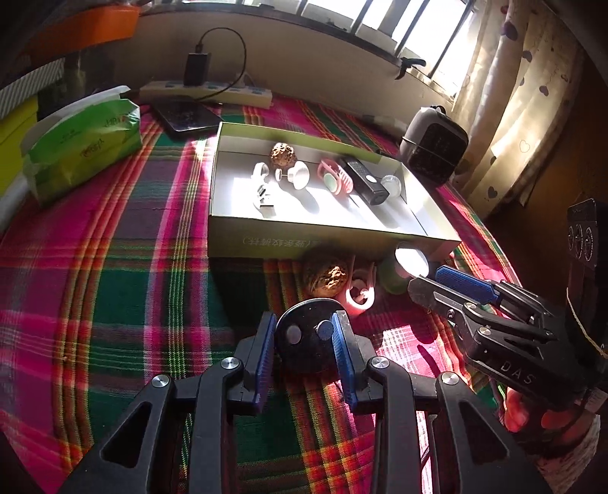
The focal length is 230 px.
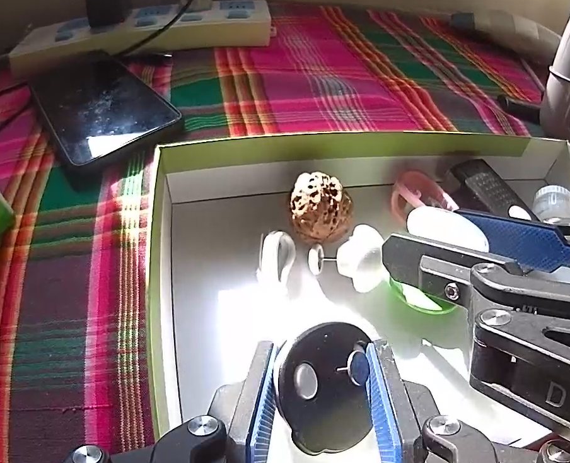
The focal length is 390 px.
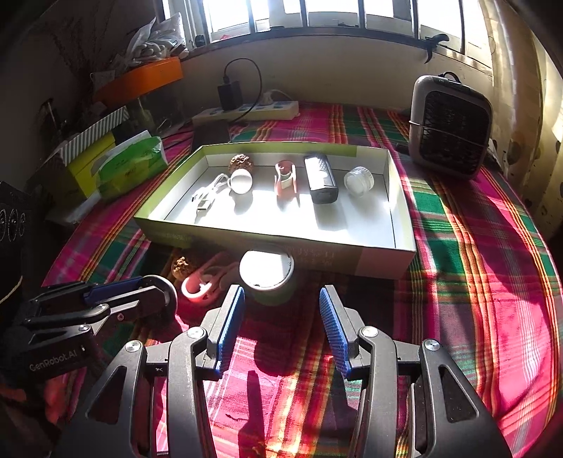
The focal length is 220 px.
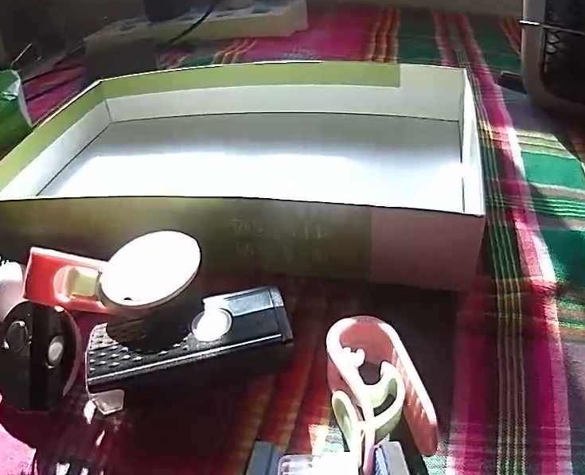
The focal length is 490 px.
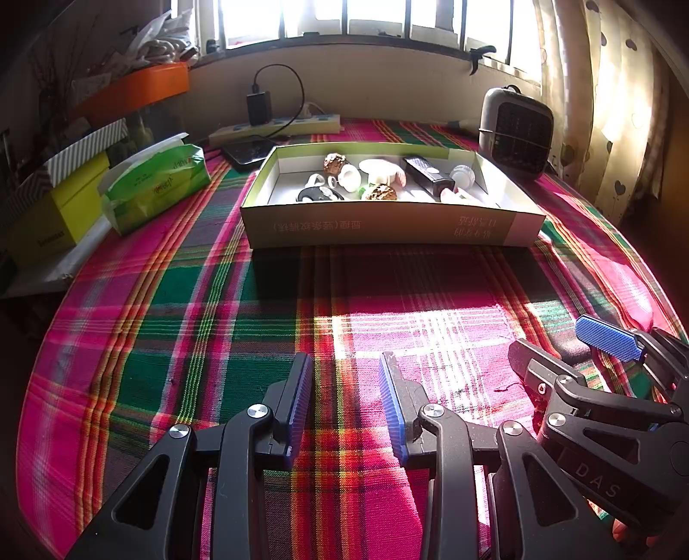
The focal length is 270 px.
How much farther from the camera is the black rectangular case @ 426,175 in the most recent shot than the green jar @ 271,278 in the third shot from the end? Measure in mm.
108 millimetres
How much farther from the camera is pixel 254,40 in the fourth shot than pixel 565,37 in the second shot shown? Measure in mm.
247 millimetres
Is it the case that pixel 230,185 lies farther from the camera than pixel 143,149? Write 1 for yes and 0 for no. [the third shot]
0
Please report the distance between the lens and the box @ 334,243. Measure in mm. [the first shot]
158 millimetres
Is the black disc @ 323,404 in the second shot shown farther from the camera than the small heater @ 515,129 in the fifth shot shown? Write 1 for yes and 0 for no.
0
